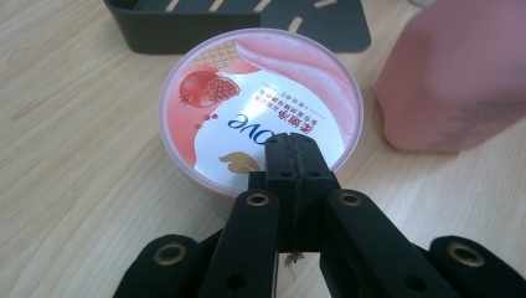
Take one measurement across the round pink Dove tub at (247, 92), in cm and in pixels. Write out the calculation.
Actual span ≈ 8.6 cm
Edges: (160, 132), (355, 82)
Span in the image = √((355 - 160)² + (132 - 82)²) = 201 px
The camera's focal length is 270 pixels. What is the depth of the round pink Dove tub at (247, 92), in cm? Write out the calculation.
Depth = focal length · actual span / span in the image = 270 · 8.6 / 201 = 11.6 cm
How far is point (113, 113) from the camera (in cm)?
20.8
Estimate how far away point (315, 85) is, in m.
0.125
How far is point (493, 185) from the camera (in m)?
0.183
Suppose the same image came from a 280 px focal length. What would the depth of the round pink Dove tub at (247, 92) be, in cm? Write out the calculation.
Depth = focal length · actual span / span in the image = 280 · 8.6 / 201 = 12.0 cm
